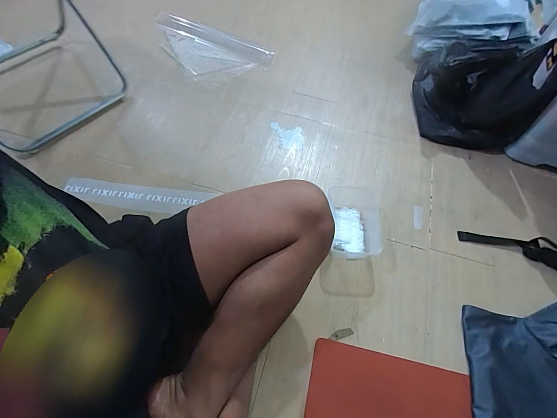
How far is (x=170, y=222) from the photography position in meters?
0.553

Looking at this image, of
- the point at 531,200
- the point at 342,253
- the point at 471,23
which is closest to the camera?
the point at 342,253

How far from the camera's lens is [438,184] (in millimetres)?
838

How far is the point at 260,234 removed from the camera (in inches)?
18.73

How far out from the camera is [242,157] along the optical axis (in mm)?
844

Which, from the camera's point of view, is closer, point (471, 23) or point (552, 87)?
point (552, 87)

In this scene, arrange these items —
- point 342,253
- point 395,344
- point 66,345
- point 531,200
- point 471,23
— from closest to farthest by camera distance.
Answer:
point 66,345, point 395,344, point 342,253, point 531,200, point 471,23

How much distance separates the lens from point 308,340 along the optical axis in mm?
613

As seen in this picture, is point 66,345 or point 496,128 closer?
point 66,345

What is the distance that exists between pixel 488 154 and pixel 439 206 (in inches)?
10.61

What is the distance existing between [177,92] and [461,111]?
874 mm

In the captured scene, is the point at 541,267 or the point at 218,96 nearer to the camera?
the point at 541,267

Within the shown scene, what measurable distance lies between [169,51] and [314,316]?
3.243ft

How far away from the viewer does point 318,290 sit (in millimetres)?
669

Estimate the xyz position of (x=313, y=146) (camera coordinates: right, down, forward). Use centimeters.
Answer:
(10.3, -18.2, 89.5)

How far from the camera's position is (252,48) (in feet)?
3.509

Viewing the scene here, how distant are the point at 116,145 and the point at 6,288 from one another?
743 millimetres

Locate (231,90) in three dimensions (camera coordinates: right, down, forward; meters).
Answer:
(-0.154, -0.388, 1.002)

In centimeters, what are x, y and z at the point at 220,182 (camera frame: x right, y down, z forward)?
(-15.1, -7.0, 80.0)

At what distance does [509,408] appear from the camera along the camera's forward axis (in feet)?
1.845

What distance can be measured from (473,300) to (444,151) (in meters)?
0.440

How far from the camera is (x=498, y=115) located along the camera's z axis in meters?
0.823

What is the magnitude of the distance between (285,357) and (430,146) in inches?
28.17
